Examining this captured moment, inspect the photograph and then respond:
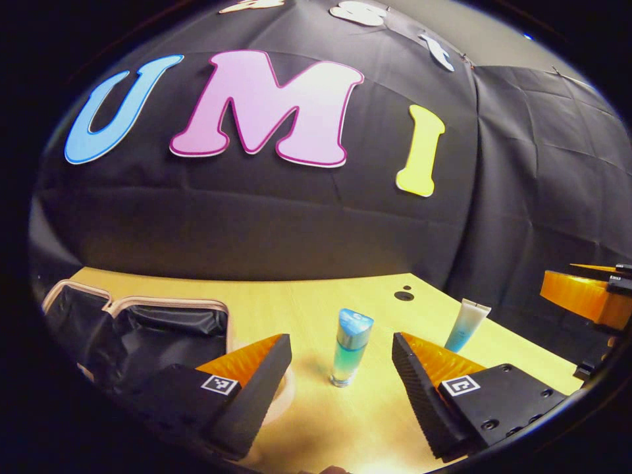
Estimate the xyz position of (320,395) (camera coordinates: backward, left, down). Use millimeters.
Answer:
(-204, 5, 235)

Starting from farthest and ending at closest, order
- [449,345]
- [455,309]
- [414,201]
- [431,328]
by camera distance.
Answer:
[414,201], [455,309], [431,328], [449,345]

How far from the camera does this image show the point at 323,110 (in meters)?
0.365

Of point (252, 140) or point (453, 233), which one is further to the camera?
point (453, 233)

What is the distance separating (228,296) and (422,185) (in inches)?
23.23

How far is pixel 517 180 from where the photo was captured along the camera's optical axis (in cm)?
49.6

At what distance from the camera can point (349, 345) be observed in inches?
7.67

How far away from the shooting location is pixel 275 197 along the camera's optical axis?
0.423m

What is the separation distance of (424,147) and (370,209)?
0.261 meters

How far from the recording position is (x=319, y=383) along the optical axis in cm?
22.9

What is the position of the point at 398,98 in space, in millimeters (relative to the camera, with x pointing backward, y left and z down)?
(-410, -195, -415)

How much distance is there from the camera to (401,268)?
2.074 ft

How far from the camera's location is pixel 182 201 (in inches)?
14.45

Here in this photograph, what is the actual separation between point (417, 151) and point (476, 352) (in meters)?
0.563

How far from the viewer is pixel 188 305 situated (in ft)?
0.966

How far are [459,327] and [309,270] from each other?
0.384 metres

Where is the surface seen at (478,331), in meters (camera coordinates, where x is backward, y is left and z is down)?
(-0.327, -0.356, 0.245)

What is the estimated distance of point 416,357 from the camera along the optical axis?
93 millimetres

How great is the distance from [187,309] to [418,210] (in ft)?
2.009

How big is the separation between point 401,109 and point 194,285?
72.4 cm

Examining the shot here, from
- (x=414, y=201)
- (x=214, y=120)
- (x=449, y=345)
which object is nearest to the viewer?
(x=449, y=345)

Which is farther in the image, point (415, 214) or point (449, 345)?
point (415, 214)

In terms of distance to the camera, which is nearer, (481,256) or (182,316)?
(182,316)
